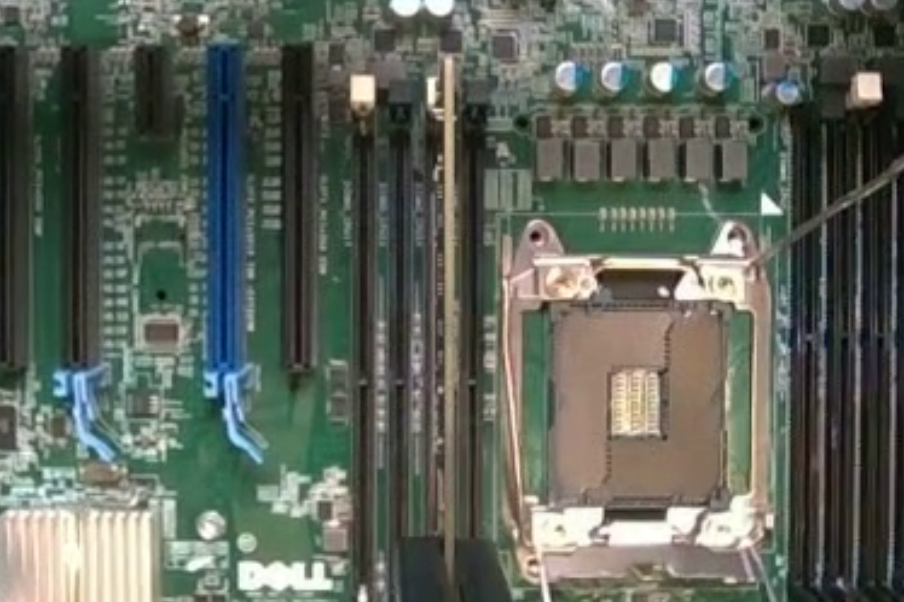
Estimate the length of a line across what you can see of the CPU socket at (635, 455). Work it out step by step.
True span ~ 8.9 cm
Edge pixels: (635, 257), (635, 579)
Span in the image = 579 - 257 = 322 px
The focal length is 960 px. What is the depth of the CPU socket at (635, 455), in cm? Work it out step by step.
Depth = focal length * true span / span in the image = 960 * 8.9 / 322 = 26.5 cm
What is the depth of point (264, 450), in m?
0.274
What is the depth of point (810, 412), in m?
0.269
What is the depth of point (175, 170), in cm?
27.3
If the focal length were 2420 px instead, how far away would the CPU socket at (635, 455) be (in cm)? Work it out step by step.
Depth = focal length * true span / span in the image = 2420 * 8.9 / 322 = 66.9 cm
